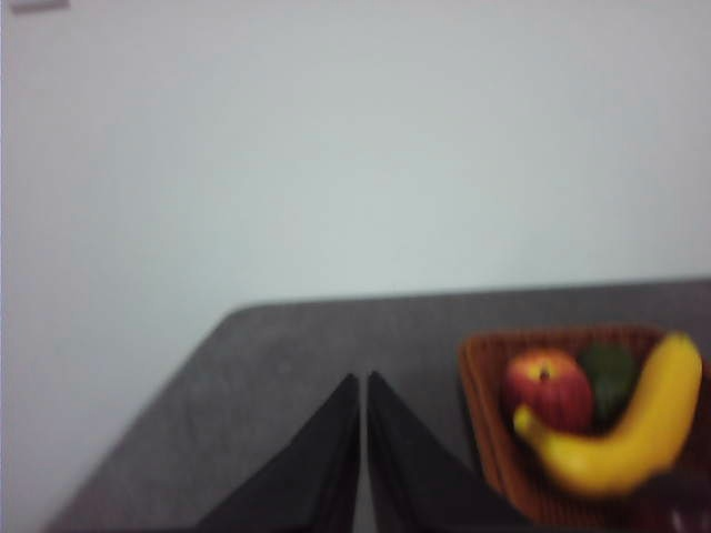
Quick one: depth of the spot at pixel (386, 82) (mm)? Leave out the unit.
671
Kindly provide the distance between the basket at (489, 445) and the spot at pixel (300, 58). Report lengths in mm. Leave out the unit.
539
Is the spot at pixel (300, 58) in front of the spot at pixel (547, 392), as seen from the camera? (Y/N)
N.
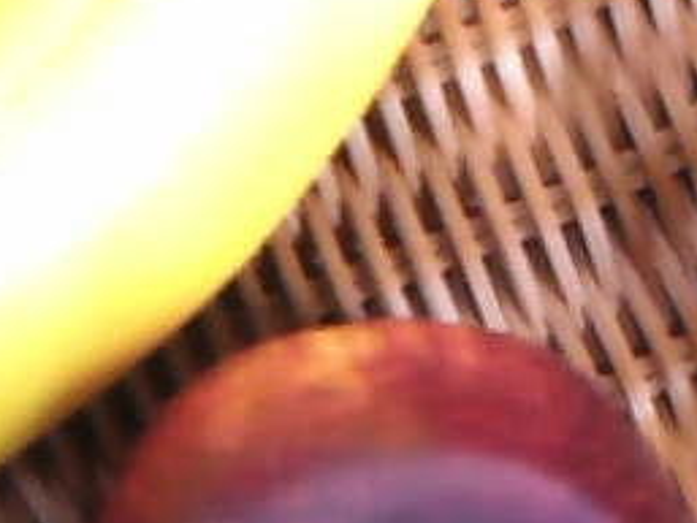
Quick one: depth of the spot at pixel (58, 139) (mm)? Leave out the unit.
101
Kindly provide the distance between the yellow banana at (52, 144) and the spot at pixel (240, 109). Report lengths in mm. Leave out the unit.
15
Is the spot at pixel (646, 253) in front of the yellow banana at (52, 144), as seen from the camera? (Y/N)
N.
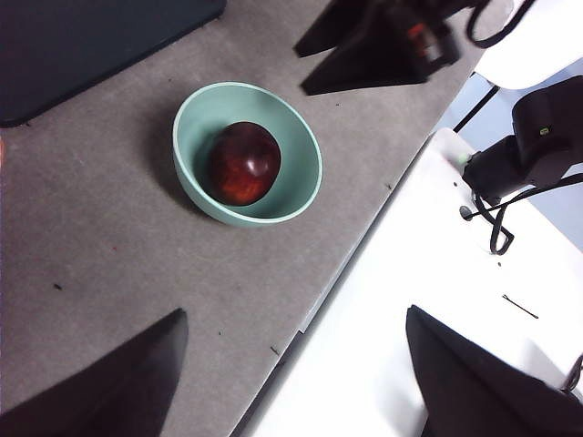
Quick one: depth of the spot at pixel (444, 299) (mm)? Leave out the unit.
426
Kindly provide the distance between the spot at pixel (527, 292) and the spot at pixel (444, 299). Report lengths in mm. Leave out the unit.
137
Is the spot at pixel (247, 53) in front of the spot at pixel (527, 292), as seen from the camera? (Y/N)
Y.
